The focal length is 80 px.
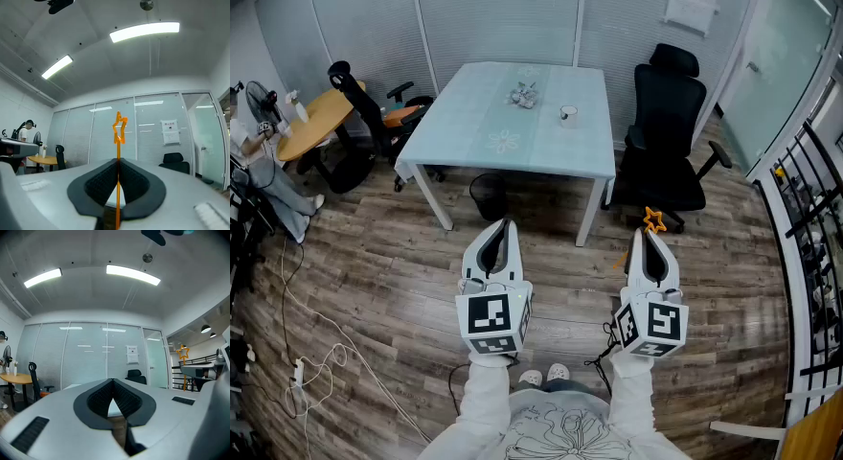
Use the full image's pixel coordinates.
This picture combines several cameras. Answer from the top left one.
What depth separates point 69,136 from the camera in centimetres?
228.0

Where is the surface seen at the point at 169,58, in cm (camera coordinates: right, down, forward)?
(173.0, -185.8, 198.3)

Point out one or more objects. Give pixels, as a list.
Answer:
- orange star stick [118, 129]

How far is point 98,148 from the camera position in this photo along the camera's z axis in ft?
5.914

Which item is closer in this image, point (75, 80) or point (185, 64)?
point (185, 64)

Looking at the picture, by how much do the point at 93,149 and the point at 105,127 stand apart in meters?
0.625

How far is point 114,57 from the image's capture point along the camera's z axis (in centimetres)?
227.8

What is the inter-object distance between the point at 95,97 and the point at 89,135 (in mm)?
1173

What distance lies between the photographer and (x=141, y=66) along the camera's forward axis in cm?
231.2

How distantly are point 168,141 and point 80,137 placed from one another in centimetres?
215.5

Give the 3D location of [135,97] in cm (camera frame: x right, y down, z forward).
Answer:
(53.1, -45.6, 197.7)

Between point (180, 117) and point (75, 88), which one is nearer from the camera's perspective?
point (180, 117)

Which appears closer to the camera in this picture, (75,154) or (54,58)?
(75,154)

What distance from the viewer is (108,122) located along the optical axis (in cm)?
197.1

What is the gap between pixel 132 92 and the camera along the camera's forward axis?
2065mm

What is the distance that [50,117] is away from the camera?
3053 millimetres

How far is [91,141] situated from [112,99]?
1.230m

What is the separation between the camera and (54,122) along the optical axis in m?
2.886
